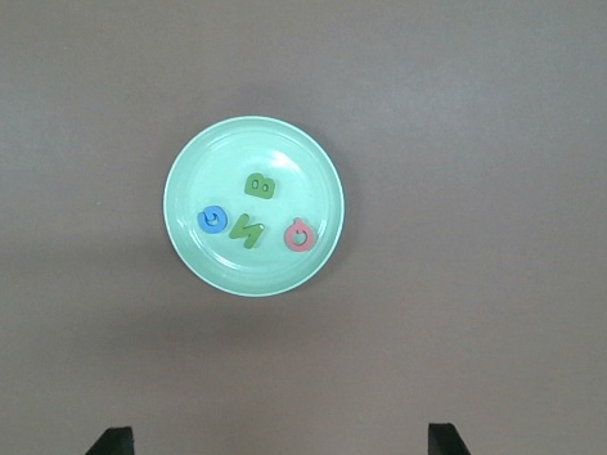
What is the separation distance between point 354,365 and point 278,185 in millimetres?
233

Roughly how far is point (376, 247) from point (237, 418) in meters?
0.27

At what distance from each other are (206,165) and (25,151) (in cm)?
21.1

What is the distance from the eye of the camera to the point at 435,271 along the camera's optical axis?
1.883 ft

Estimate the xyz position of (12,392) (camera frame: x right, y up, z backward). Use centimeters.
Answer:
(-36.5, -20.7, -61.6)

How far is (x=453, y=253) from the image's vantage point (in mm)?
571

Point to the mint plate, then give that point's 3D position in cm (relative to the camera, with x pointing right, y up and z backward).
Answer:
(253, 275), at (-5.7, -5.6, -57.3)

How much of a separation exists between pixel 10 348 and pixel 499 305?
0.59 m

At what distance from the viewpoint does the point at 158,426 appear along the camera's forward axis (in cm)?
61.3

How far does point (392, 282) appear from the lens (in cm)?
57.8

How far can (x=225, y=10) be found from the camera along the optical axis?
0.55 metres

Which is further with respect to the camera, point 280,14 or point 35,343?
point 35,343

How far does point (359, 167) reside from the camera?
56.4cm

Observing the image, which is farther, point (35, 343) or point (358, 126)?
point (35, 343)

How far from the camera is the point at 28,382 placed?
614 millimetres

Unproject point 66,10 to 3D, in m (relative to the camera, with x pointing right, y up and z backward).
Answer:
(-0.259, 0.237, -0.558)

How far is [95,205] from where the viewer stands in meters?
0.58

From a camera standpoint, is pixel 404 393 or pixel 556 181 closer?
pixel 556 181
